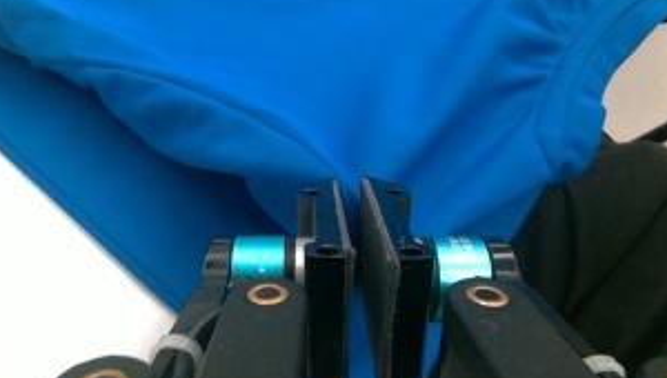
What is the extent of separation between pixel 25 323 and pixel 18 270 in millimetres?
17

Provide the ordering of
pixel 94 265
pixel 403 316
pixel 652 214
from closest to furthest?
pixel 403 316
pixel 94 265
pixel 652 214

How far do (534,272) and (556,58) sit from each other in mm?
197

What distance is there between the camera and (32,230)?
14.0cm

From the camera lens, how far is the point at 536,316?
2.77 inches

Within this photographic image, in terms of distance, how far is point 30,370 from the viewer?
0.393 ft

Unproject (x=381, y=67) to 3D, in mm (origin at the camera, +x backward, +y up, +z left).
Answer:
(-184, 45, -18)

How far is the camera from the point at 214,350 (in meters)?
0.061

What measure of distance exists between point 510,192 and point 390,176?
0.132 feet

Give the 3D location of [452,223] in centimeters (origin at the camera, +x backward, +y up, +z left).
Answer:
(-15.2, -1.1, -3.7)

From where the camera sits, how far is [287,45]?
18.5 cm

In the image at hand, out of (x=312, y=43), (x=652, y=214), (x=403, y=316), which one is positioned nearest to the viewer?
(x=403, y=316)

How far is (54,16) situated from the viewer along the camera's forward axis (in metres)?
0.159

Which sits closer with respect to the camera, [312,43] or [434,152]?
[434,152]

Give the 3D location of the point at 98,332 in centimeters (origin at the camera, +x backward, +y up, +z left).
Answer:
(-12.9, -4.0, 6.6)

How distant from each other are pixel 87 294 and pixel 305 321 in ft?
0.316

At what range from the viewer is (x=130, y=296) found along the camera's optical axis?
0.132 metres

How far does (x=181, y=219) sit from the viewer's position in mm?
159

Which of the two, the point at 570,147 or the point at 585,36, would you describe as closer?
the point at 570,147

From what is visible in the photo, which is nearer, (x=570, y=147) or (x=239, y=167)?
(x=239, y=167)

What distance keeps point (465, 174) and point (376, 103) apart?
40 millimetres

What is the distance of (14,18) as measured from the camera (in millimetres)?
159

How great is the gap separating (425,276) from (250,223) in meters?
0.093
